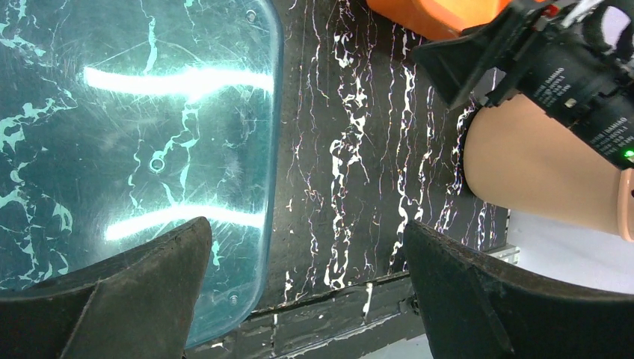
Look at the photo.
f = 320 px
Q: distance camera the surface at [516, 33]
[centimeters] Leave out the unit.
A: 23.9
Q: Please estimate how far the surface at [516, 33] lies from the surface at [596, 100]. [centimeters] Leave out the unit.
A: 8.1
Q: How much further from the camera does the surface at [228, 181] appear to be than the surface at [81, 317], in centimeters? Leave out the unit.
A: 28.7
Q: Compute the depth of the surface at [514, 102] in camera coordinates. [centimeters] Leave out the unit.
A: 55.5
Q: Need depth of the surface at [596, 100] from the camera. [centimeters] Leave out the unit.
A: 24.3
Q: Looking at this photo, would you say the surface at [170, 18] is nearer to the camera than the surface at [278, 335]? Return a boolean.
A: True
